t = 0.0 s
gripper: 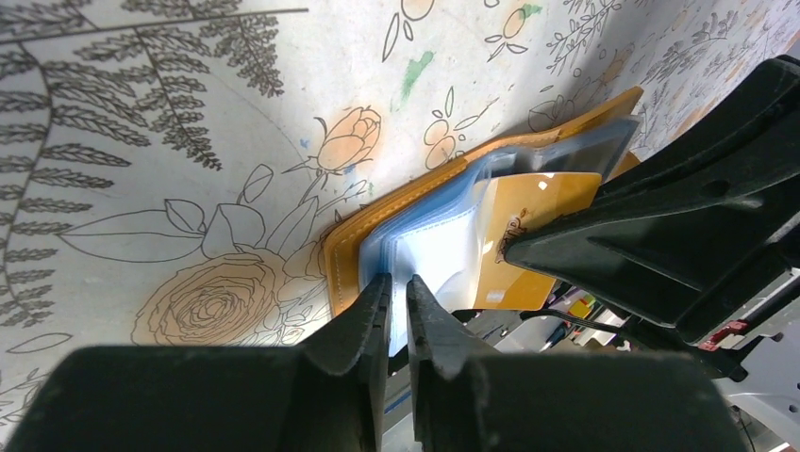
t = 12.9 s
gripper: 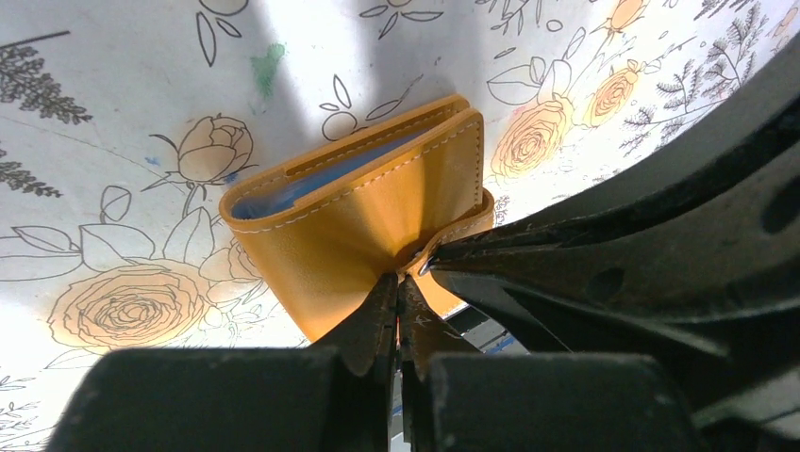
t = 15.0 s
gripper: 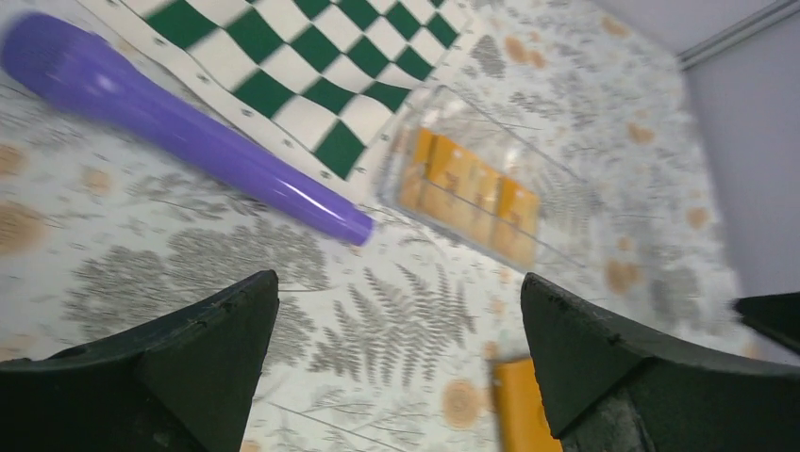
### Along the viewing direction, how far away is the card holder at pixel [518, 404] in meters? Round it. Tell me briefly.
Depth: 0.35 metres.

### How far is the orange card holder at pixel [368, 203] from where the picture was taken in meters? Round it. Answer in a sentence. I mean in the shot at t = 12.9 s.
The camera is 0.11 metres from the orange card holder at pixel [368, 203].

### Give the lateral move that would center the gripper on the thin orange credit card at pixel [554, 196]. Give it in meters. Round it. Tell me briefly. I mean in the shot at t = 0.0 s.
Maybe 0.06 metres right.

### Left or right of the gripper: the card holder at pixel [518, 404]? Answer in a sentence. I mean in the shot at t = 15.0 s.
That's right.

